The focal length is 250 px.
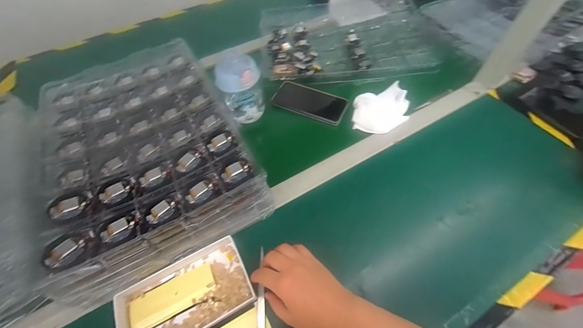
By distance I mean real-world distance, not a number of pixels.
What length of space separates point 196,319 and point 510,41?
734 millimetres

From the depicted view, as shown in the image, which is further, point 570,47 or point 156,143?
point 570,47

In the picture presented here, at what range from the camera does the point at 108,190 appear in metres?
0.37

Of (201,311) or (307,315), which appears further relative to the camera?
(201,311)

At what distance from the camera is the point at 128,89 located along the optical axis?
0.51 meters

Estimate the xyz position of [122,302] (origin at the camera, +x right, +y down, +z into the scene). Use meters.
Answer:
(-0.237, 0.194, 0.349)

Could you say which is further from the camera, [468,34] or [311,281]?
[468,34]

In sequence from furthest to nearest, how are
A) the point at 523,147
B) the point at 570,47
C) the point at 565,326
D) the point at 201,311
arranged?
the point at 565,326
the point at 570,47
the point at 523,147
the point at 201,311

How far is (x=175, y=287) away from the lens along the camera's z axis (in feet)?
1.20

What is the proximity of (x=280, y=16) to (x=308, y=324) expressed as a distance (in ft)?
2.56

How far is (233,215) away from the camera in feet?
1.20

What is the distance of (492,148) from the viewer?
500 mm

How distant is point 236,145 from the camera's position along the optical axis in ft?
1.32

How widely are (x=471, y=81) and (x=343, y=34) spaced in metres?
0.34

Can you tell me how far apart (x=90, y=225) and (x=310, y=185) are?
33.2 cm

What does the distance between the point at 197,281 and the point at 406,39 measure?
73.3 centimetres

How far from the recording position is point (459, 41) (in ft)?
2.09

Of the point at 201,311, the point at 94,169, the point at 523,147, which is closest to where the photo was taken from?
the point at 201,311

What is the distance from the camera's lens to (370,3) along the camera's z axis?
74.0 cm

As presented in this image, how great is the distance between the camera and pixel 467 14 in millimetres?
689

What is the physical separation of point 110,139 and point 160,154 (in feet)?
0.36

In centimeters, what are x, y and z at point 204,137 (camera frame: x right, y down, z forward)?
(-14.9, -4.5, 42.6)

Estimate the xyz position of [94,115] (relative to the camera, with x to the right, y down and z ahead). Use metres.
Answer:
(-0.379, -0.094, 0.477)
